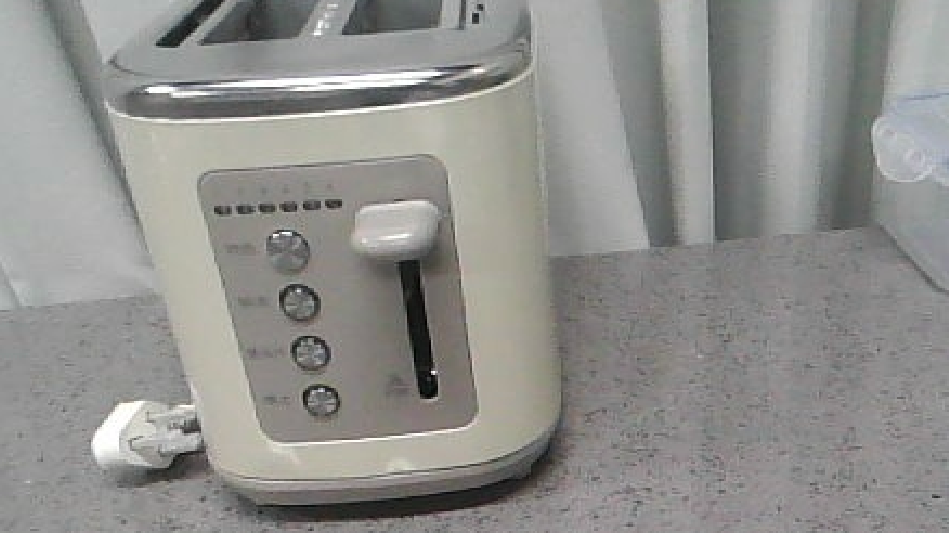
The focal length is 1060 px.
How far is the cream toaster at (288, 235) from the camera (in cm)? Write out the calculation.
Physical span ≈ 14.1 cm
Edges: (149, 248), (542, 214)
Span in pixels = √((542 − 149)² + (248 − 214)²) = 394 px
Distance from the camera = focal length × physical span / span in pixels = 1060 × 14.1 / 394 = 37.9 cm
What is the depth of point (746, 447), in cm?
47.3
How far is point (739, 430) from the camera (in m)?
0.484
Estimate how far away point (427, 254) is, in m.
0.374
